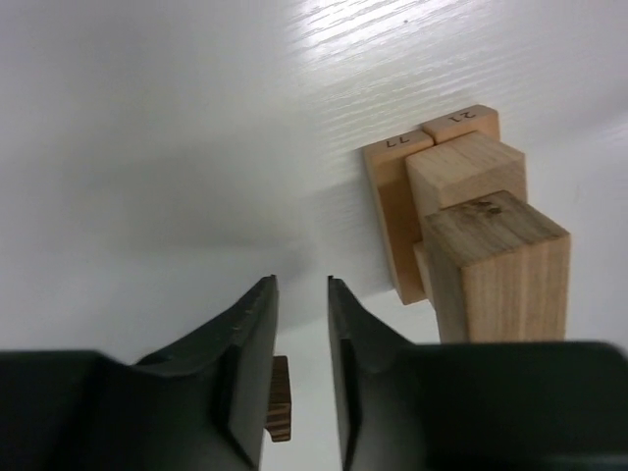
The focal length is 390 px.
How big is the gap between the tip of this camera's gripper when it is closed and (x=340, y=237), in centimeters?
3.2

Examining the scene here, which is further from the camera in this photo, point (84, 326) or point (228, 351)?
point (84, 326)

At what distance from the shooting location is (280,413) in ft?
0.591

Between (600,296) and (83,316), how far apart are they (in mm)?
263

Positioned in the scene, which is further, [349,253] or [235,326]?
[349,253]

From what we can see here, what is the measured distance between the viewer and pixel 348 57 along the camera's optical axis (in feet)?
0.443

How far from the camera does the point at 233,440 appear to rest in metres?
0.075

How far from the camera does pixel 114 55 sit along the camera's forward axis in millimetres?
125

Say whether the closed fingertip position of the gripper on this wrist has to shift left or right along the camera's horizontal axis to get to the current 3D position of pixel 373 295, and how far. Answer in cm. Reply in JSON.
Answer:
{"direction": "right", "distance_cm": 3.4}

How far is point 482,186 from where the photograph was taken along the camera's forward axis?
0.386ft

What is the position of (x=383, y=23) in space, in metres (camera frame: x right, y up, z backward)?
(0.023, 0.073, -0.131)

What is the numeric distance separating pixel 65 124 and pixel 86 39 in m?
0.030

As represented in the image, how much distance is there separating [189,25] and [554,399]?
138mm

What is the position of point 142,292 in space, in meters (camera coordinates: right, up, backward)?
(-0.078, -0.025, -0.170)

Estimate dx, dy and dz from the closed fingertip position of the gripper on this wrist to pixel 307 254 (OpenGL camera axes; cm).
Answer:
(0.2, 1.0, -2.2)

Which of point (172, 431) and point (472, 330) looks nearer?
point (172, 431)

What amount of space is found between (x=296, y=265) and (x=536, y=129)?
4.57 inches

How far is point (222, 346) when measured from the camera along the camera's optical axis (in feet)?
0.258

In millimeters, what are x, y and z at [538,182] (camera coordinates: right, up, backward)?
(98, 24, -170)

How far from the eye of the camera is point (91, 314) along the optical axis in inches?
6.75

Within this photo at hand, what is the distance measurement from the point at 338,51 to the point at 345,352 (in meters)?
0.105

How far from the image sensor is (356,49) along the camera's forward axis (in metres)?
0.134

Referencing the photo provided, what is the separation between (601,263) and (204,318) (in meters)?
0.203

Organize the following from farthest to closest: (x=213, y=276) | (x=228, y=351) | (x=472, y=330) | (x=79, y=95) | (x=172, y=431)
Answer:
(x=213, y=276)
(x=79, y=95)
(x=472, y=330)
(x=228, y=351)
(x=172, y=431)

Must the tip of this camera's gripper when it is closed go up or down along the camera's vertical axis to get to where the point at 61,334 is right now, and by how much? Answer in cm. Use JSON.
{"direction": "down", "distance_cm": 2.6}

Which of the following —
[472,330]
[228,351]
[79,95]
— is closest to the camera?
[228,351]

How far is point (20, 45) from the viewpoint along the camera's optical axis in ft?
0.395
